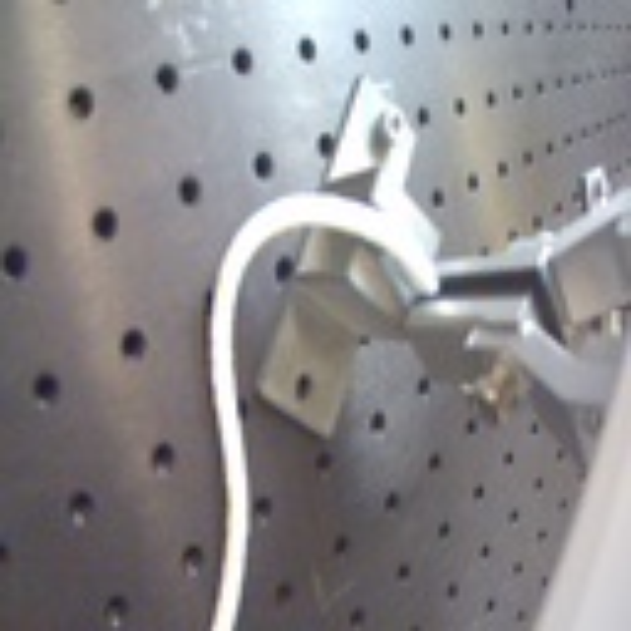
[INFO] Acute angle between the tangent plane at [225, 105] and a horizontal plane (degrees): 0
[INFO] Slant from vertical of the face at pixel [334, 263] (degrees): 6
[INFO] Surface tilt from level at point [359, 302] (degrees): 89
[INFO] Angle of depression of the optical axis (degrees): 54
